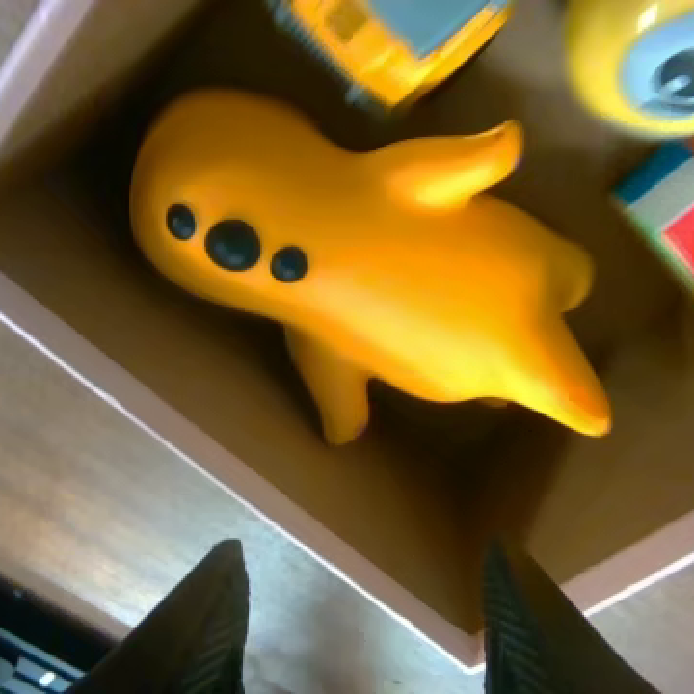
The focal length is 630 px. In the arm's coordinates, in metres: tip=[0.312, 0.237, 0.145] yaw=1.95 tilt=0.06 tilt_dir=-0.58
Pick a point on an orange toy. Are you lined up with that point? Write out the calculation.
Orange toy: at (419, 286)
Going straight down, the gripper lands at: (365, 323)
Error right in the picture: about 0.014 m
Error up in the picture: about 0.012 m
Picture right, in the arm's axes = (cos(yaw), sin(yaw)) = (cos(1.95), sin(1.95)) = (-0.370, 0.929)
Picture up, in the arm's axes = (-sin(yaw), cos(yaw)) = (-0.929, -0.370)
Move = error right * picture right + error up * picture up = 0.014 * (-0.370, 0.929) + 0.012 * (-0.929, -0.370) = (-0.016, 0.009) m
New position = tip + move = (0.312, 0.237) + (-0.016, 0.009) = (0.296, 0.246) m
Length of the move = sqrt((-0.016)^2 + 0.009^2) = 0.018 m
Lined up (within 0.02 m)? 0.018 < 0.02, so yes
